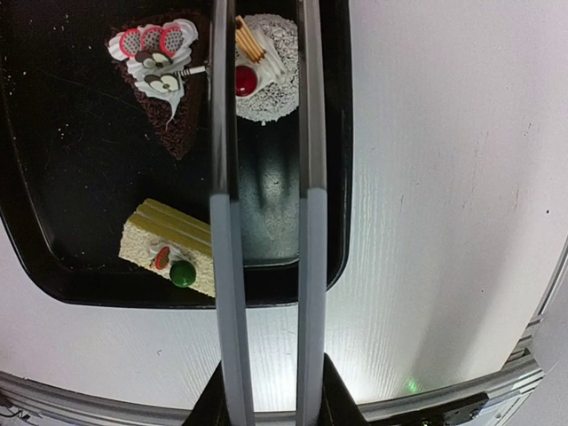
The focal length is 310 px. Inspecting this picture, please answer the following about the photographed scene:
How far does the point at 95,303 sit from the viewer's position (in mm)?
192

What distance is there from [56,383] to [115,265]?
0.957 feet

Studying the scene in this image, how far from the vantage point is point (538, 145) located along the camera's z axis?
163mm

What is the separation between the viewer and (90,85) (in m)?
0.148

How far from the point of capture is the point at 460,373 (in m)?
0.281

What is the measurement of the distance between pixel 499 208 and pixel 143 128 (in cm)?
24.8

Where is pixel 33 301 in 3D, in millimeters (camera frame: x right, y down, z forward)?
(-244, 88, 228)

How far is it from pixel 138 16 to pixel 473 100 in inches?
7.99

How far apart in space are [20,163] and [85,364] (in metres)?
0.232

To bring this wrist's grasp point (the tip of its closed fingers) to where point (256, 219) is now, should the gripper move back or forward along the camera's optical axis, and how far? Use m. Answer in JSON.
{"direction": "forward", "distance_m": 0.095}

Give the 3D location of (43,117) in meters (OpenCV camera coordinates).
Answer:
(-0.156, -0.064, 0.154)

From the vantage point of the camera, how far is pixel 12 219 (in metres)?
0.165

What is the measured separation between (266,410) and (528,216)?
0.325 metres

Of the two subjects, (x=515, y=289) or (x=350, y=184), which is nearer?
(x=350, y=184)

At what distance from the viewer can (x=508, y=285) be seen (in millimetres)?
220

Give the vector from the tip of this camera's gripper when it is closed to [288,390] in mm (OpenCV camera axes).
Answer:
(12, 129, 183)

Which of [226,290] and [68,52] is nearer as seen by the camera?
[226,290]

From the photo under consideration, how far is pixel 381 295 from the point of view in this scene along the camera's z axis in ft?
0.716

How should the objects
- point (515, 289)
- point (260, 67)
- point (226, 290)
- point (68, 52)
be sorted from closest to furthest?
point (226, 290) → point (260, 67) → point (68, 52) → point (515, 289)

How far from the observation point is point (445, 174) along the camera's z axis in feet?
0.575

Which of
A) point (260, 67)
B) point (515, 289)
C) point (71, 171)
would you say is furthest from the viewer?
point (515, 289)

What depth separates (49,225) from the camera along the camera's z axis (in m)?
0.189

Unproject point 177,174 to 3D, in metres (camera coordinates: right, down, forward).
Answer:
(-0.060, -0.023, 0.174)

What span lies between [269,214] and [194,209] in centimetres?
4.6

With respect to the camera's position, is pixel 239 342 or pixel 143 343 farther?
pixel 143 343

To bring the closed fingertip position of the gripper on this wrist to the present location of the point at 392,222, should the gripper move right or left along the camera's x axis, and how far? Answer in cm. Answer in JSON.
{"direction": "right", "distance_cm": 7.6}

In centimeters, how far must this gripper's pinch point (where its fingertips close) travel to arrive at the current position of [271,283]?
10.4
